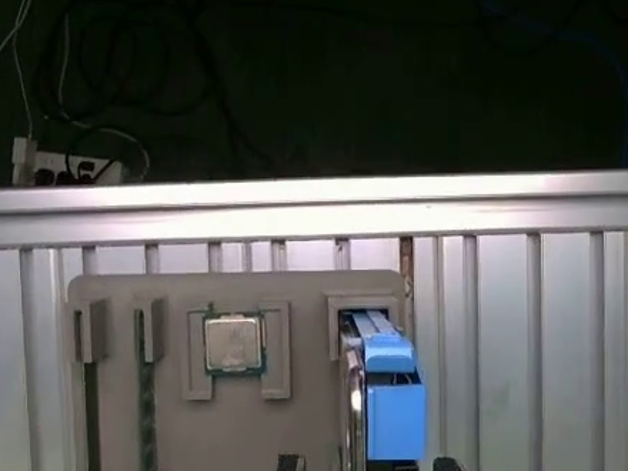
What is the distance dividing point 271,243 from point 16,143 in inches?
38.12

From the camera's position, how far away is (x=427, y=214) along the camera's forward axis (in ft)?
1.148

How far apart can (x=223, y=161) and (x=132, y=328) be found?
33.80 inches

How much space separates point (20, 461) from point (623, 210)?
0.411 metres

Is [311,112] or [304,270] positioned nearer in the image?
[304,270]

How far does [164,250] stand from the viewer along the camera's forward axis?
13.82 inches

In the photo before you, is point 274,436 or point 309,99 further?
point 309,99

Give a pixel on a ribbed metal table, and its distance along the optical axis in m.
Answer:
(580, 346), 0.347 m

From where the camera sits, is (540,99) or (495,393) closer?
(495,393)

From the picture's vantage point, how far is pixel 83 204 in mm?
352

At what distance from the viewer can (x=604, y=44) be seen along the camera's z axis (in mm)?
1187

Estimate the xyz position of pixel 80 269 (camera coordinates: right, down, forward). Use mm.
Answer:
(-145, 21, 351)

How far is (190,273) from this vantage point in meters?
0.344

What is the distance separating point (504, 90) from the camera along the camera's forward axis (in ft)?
3.883

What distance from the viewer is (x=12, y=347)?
1.152 feet

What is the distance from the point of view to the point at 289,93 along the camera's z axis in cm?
117.4

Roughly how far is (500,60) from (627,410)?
38.60 inches

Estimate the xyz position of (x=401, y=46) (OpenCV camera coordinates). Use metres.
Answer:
(0.181, -0.388, 1.179)
